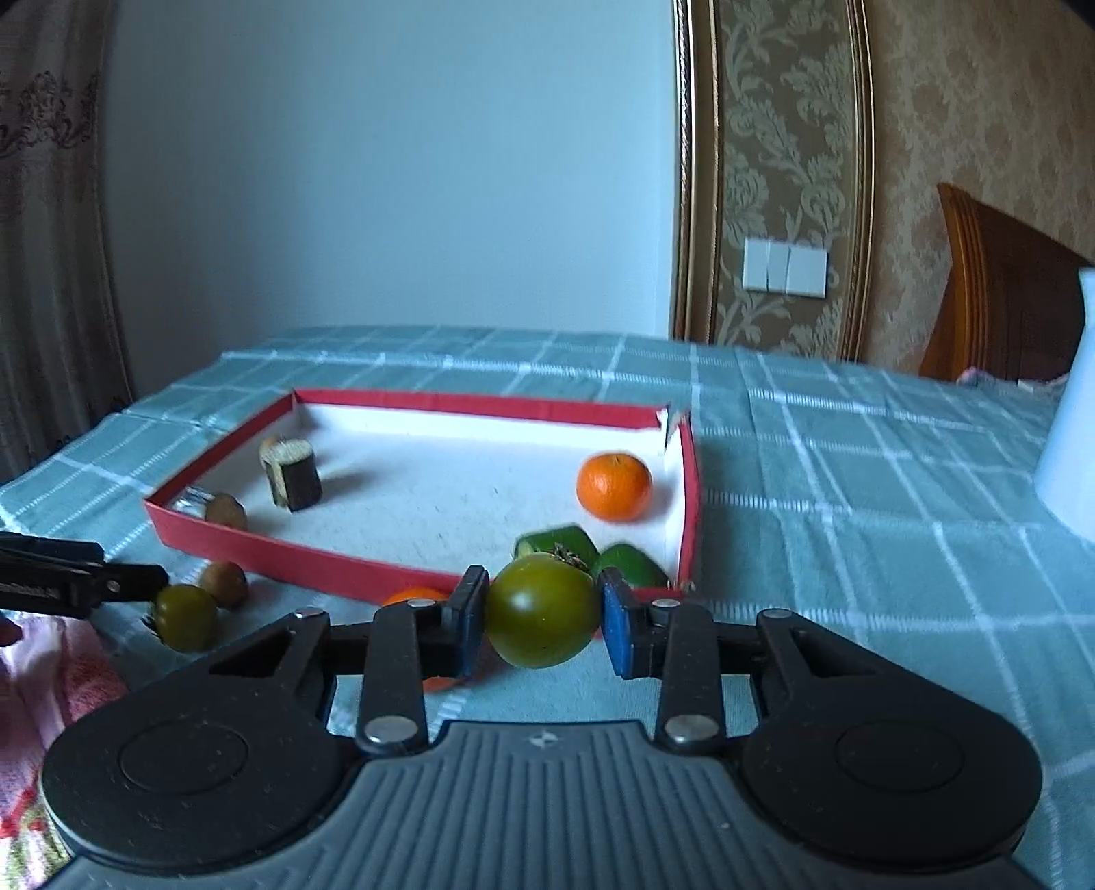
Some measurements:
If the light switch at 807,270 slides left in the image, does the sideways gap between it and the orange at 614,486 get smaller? yes
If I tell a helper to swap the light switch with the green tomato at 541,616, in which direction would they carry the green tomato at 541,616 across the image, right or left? right
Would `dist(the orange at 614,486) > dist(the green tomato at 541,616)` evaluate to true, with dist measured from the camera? yes
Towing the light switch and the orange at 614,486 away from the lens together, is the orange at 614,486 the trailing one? yes
